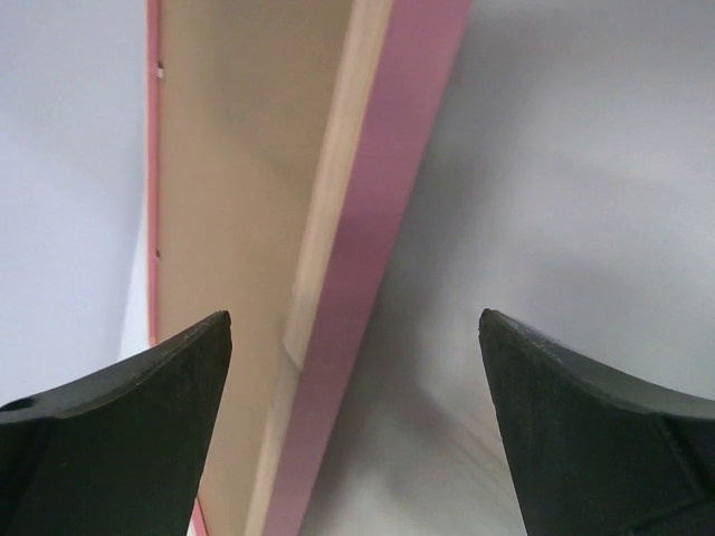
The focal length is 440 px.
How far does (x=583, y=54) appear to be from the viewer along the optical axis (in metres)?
0.142

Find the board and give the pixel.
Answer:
[240, 168]

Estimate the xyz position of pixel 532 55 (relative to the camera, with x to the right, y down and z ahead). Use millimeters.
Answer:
(62, -78, 156)

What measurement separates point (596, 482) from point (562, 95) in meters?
0.122

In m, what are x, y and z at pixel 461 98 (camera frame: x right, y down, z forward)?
(0.042, -0.071, 0.180)

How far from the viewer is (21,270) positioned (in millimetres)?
620

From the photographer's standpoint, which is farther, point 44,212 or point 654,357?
point 44,212

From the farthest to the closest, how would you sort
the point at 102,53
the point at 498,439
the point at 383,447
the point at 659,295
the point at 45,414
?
the point at 102,53, the point at 383,447, the point at 498,439, the point at 659,295, the point at 45,414

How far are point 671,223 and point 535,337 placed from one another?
51 mm

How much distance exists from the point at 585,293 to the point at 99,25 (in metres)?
0.636

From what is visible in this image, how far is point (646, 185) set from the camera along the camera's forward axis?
0.416 ft

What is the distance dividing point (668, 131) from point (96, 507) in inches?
6.44

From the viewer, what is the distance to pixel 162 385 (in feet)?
0.322

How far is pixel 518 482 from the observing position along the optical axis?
0.116 meters

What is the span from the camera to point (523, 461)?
0.372 ft

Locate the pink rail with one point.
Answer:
(385, 212)

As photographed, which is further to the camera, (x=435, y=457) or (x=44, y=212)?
(x=44, y=212)

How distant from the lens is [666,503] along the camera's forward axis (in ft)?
0.207

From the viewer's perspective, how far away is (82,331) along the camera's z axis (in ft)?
2.320
